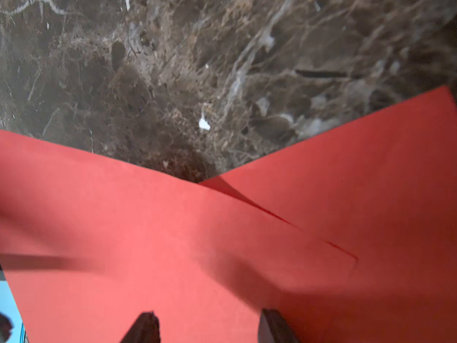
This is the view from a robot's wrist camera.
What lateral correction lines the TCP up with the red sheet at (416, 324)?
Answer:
That's 0.059 metres right.
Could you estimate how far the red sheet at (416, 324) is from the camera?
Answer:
The red sheet at (416, 324) sits about 0.070 metres away.
